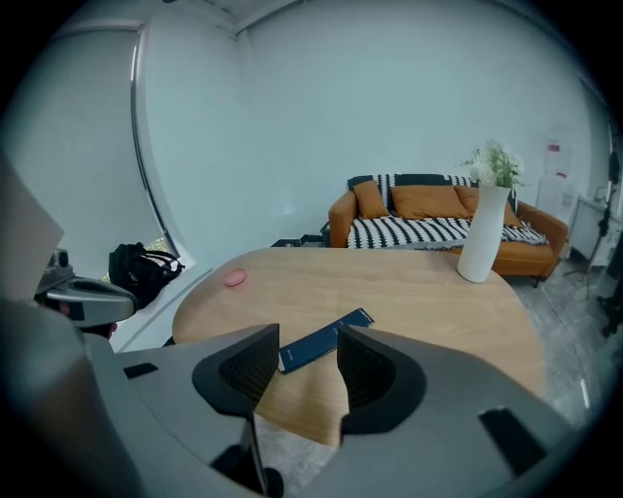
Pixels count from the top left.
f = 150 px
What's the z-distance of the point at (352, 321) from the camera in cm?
Roughly 24.4 centimetres.
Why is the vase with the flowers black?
It isn't; the vase is white.
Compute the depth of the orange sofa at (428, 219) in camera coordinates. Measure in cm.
Roughly 72.0 centimetres.
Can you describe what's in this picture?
A gripper reaches toward a light wooden table holding a dark blue flat rectangular object, a small pink item and a white vase of flowers, with an orange-brown sofa against the wall behind.
